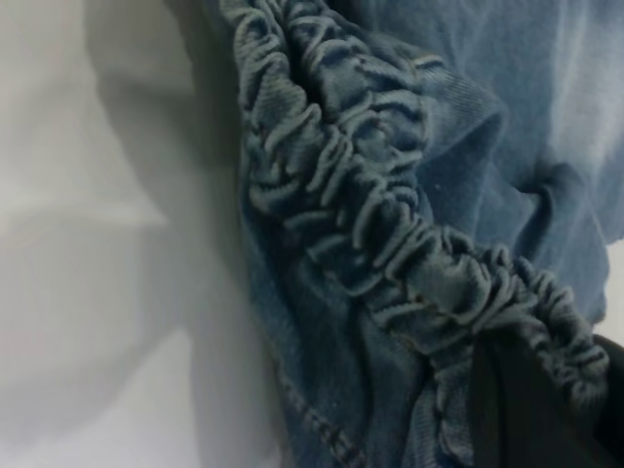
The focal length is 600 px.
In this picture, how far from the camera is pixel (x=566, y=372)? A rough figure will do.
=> around 111 mm
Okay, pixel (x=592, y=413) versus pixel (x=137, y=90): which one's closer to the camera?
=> pixel (x=592, y=413)
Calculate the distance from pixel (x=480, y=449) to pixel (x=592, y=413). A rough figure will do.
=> around 23 mm
